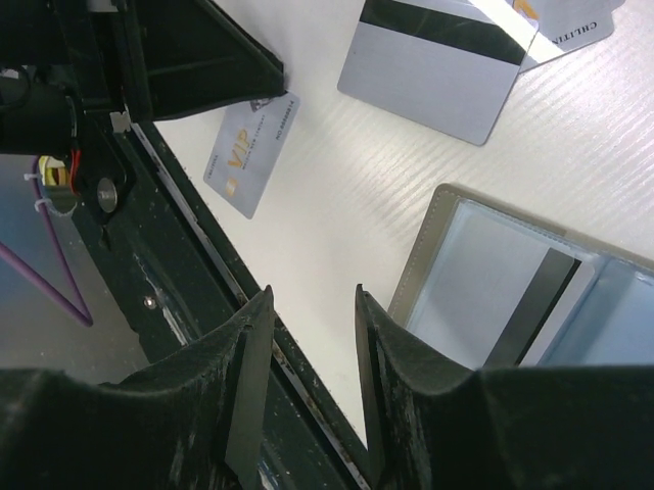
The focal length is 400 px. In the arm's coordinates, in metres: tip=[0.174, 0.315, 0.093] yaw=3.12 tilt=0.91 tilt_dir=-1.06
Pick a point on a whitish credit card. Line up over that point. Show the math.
Whitish credit card: pixel (255, 128)
Going straight down, the gripper lands at: (398, 268)
Error right in the picture ≈ -0.098 m
Error up in the picture ≈ 0.082 m
Picture right, in the arm's axes = (cos(yaw), sin(yaw)) = (cos(3.12), sin(3.12)) = (-1.000, 0.022)
Picture up, in the arm's axes = (-sin(yaw), cos(yaw)) = (-0.022, -1.000)
Move = error right × picture right + error up × picture up = -0.098 × (-1.000, 0.022) + 0.082 × (-0.022, -1.000) = (0.096, -0.084) m
Goal = tip + move = (0.174, 0.315) + (0.096, -0.084) = (0.270, 0.231) m
Length of the move = √(0.096² + (-0.084)²) = 0.128 m
Lined up to begin with (within 0.02 m)? 0.128 ≥ 0.02, so no
